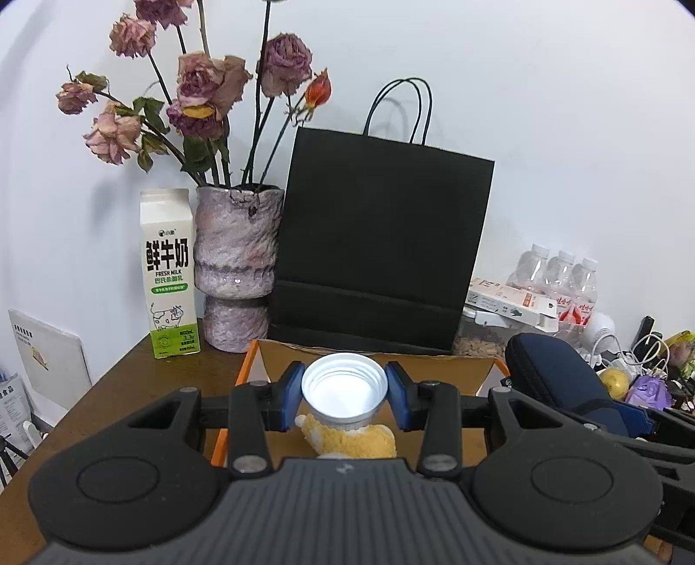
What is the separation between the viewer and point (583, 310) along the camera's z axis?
479 mm

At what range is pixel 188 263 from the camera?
396 mm

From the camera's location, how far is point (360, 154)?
1.226 feet

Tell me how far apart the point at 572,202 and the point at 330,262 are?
1.480 ft

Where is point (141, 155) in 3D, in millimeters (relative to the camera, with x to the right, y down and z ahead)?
(-248, -162, 312)

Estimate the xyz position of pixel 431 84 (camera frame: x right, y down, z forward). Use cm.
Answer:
(13.6, -32.2, 42.5)

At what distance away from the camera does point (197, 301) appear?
46.6 centimetres

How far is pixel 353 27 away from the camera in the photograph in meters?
0.40

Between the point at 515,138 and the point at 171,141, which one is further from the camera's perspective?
the point at 515,138

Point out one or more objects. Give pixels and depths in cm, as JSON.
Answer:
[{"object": "white-capped bottle", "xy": [527, 272], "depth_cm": 49.7}, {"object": "yellow plush toy", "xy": [348, 441], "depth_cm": 27.0}, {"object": "cardboard box", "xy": [278, 357], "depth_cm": 39.0}]

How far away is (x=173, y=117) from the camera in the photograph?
0.889ft

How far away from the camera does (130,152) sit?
477 millimetres

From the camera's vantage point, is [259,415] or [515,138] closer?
[259,415]

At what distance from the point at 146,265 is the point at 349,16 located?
49.0 cm

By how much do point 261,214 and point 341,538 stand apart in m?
0.40

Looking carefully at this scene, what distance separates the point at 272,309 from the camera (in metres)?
0.44

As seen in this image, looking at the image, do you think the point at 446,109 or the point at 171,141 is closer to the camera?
the point at 171,141

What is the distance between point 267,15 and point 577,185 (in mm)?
555
